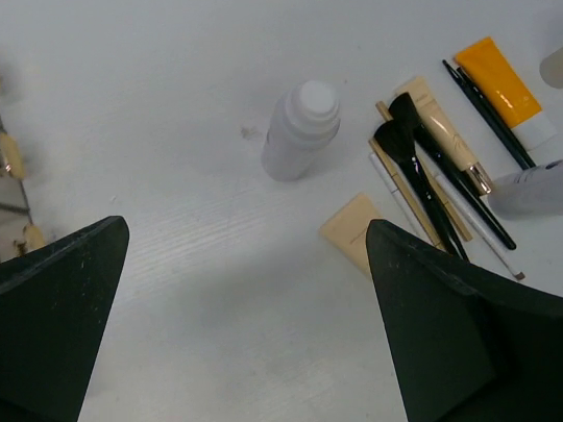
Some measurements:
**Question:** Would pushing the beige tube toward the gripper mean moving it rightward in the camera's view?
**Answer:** no

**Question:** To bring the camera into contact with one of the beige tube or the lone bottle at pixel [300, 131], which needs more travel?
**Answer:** the beige tube

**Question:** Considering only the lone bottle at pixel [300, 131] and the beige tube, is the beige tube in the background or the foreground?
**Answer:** the background

